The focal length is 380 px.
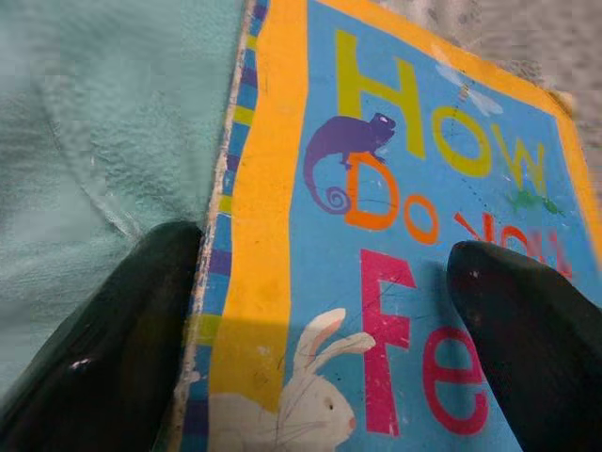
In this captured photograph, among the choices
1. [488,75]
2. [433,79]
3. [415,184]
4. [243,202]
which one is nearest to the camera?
[243,202]

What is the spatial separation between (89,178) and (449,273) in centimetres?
9.1

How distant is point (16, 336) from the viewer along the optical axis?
80 millimetres

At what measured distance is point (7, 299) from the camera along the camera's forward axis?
80mm

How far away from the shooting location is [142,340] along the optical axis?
6.5 centimetres

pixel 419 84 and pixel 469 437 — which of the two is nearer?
pixel 469 437

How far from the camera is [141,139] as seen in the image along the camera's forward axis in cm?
9.1

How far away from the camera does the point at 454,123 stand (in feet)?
0.465

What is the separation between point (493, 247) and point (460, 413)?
4.4 centimetres

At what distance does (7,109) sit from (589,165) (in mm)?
213

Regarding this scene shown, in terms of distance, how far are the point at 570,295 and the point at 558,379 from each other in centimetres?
1.5

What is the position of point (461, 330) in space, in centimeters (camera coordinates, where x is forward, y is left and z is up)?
(10.7, -4.4, -3.0)

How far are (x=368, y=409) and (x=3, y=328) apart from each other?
0.266 feet

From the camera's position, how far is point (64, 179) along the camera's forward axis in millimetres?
85

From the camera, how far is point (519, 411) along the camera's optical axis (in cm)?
7.3

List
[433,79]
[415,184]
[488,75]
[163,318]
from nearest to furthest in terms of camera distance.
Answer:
1. [163,318]
2. [415,184]
3. [433,79]
4. [488,75]

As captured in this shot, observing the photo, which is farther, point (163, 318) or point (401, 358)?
point (401, 358)

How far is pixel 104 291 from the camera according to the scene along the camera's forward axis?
0.221ft

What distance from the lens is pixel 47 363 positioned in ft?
0.185

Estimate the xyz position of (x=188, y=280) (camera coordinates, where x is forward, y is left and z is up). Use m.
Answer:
(0.080, 0.024, -0.012)

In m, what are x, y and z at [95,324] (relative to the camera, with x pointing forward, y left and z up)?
(0.061, 0.034, -0.016)

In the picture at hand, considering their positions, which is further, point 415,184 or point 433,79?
point 433,79

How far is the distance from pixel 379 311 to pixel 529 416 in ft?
0.126
